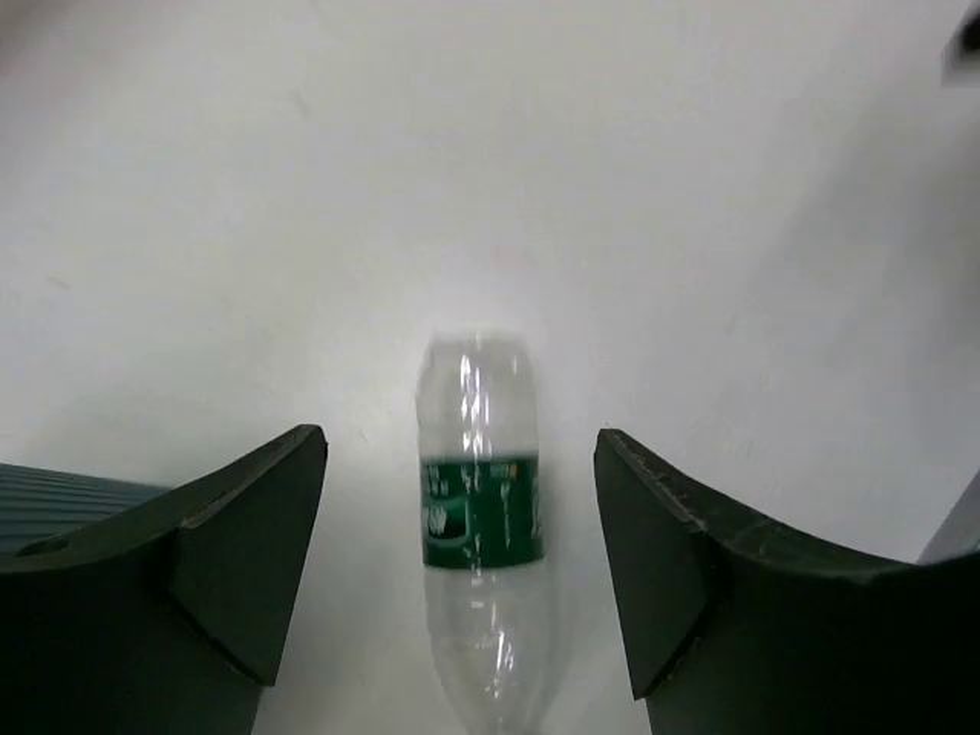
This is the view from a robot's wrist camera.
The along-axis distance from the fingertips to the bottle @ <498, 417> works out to 125 mm.
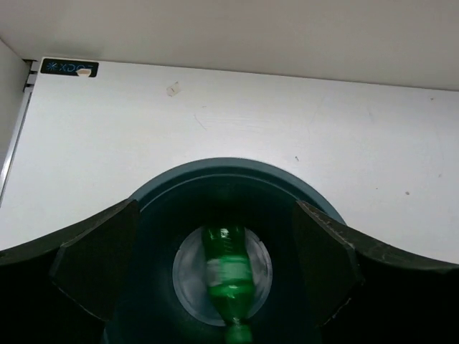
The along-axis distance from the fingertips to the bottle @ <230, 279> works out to 31 mm.
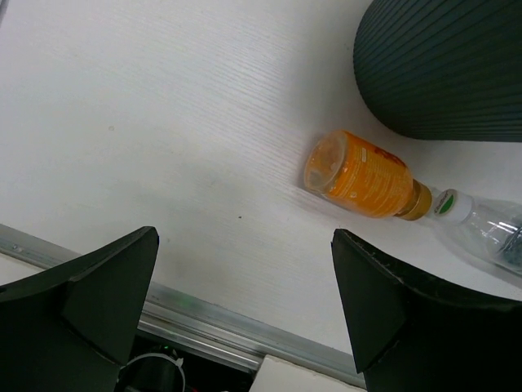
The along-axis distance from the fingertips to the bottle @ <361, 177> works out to 95 mm.
